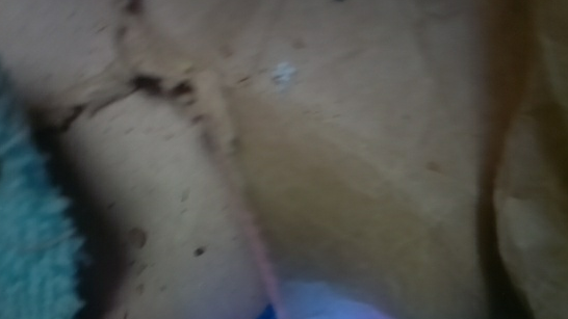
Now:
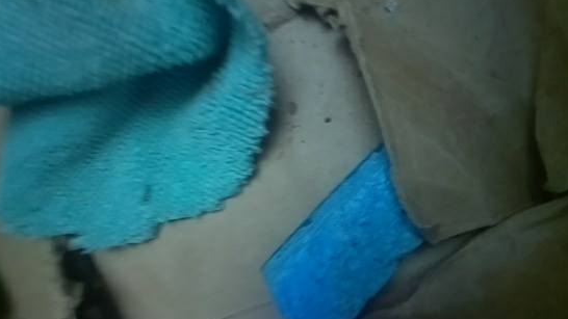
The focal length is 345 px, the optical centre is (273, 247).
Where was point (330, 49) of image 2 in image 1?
[193, 141]
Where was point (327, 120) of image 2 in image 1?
[198, 251]
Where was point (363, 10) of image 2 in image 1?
[239, 82]
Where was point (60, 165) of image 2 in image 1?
out of view
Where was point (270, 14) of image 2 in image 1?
[89, 87]
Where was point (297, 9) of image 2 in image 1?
[132, 81]
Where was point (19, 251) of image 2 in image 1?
out of view
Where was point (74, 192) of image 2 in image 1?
out of view
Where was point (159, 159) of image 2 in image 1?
out of view
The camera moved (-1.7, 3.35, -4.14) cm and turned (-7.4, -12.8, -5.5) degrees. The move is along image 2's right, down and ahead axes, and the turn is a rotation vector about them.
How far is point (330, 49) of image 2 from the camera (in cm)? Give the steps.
Same point in image 1: (193, 141)
Lens distortion: too large to triangulate
Depth by eye: about 11.1 cm
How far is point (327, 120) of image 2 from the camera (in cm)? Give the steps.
Same point in image 1: (198, 251)
Lens distortion: small
Without the rotation = (198, 251) rotated by (7.4, 12.8, 5.5) degrees = (278, 203)
Parallax in y = 203 - 120 = 83 px
Pixels from centre = 203 - 247 = -44 px
Depth = (focal length * move down - pixels from centre * move ahead) / parallax = (345 * 3.35 - (-44) * (-4.14)) / 83 = (1155.75 - 182.16) / 83 = 973.59 / 83 = 11.7 cm
